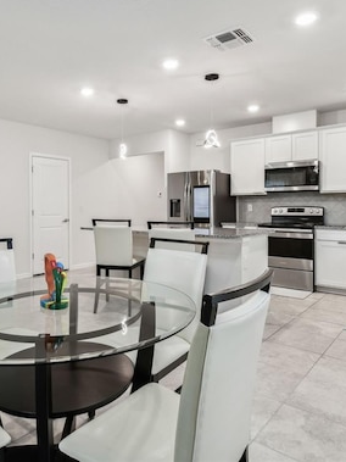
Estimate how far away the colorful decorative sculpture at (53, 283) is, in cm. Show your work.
Edges: (52, 253), (50, 307)
Real size ≈ 28.8 cm
Size in pixels = √((52 − 50)² + (307 − 253)²) = 54 px
Focal length ≈ 350 px
Distance from the camera = focal length × real size ÷ size in pixels = 350 × 28.8 ÷ 54 = 186.7 cm
